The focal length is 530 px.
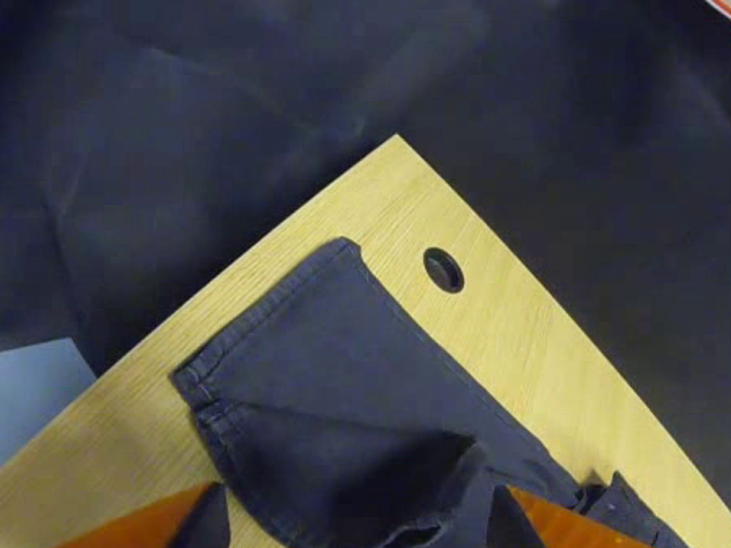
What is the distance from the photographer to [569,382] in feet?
2.024

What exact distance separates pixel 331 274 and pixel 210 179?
0.369 meters

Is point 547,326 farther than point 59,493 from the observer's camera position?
Yes

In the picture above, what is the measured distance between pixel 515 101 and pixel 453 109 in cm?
8.0

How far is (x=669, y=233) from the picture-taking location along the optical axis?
551 millimetres

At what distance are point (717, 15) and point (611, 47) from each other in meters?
0.130

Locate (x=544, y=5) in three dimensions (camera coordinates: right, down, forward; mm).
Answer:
(195, -333, 474)

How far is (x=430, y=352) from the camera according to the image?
1.536 feet

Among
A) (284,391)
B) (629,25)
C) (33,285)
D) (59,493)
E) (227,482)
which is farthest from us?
(33,285)

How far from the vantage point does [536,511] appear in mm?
120

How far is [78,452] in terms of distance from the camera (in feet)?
0.772

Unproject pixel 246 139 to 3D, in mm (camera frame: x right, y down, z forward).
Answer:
(-166, -216, 695)

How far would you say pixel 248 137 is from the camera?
69.4 centimetres

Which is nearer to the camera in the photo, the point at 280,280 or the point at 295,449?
the point at 295,449

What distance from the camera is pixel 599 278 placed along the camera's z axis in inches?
25.42

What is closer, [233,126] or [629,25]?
[629,25]

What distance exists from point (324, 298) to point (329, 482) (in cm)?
16.8

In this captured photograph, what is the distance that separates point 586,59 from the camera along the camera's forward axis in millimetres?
490

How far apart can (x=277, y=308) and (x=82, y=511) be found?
0.215 meters

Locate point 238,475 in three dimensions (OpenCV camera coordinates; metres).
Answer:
(-0.074, 0.134, 0.278)

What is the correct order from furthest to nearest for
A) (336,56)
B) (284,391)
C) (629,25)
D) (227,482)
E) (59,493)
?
(336,56), (629,25), (284,391), (227,482), (59,493)

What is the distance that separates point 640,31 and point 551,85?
0.130 m

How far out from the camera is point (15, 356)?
0.808m
